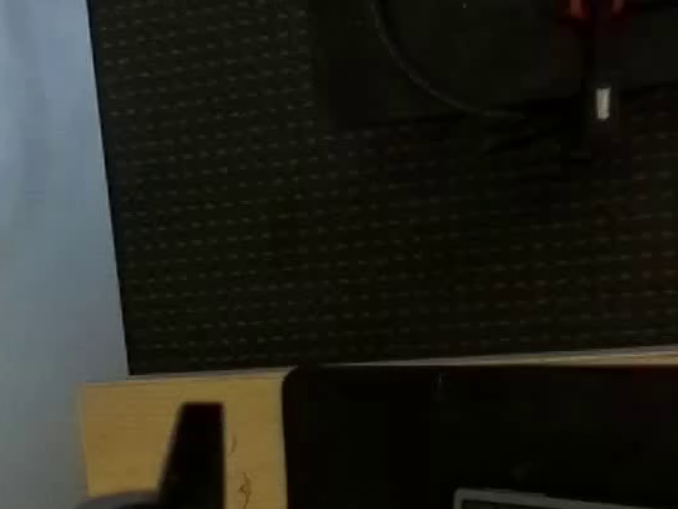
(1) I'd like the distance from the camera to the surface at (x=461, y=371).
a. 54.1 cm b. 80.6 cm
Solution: a. 54.1 cm
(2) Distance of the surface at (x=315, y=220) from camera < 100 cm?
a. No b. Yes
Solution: a. No
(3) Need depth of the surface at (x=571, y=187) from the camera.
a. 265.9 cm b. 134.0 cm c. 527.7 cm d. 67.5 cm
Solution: b. 134.0 cm
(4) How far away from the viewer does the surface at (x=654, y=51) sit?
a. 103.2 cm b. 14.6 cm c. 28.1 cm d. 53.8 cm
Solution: d. 53.8 cm
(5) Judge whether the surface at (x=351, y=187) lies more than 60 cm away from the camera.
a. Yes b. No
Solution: a. Yes
